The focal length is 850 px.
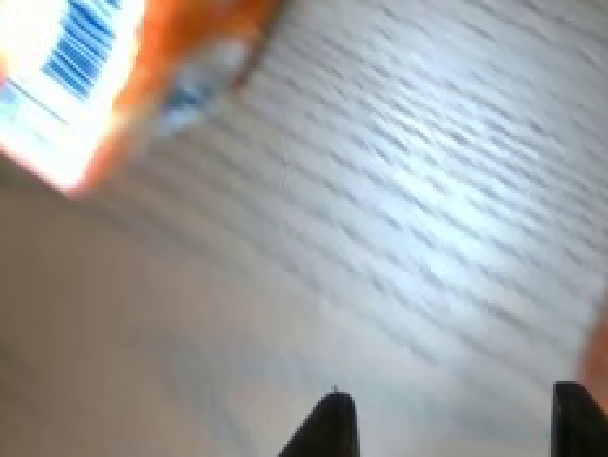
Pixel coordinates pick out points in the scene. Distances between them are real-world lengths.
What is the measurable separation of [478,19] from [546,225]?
1.81 inches

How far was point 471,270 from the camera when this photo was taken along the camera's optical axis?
0.186 meters

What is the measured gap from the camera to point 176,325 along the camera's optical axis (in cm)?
23.3

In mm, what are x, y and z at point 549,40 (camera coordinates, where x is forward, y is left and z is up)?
(154, -47, 36)

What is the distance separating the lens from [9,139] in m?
0.151

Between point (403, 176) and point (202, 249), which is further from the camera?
point (202, 249)

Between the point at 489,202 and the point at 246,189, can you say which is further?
the point at 246,189

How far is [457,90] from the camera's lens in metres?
0.167

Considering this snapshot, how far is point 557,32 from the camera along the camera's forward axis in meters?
0.153

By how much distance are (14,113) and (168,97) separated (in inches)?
0.97

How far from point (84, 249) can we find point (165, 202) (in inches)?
1.28

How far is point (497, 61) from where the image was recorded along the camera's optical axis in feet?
0.526

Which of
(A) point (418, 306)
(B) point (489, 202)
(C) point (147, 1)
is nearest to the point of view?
(C) point (147, 1)

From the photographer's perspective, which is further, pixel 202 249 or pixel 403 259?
pixel 202 249

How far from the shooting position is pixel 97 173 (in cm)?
15.2

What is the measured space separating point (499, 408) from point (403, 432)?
28mm

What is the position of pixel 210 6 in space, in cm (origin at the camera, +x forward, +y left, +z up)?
(13.8, 1.5, 3.6)

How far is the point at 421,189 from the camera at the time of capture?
18.2cm

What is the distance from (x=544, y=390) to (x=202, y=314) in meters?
0.089

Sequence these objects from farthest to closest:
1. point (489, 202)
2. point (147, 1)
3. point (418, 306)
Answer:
point (418, 306), point (489, 202), point (147, 1)

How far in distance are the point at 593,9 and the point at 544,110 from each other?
0.023 metres

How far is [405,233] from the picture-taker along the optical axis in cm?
18.9

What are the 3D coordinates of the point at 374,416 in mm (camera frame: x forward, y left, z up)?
(219, -19, -47)
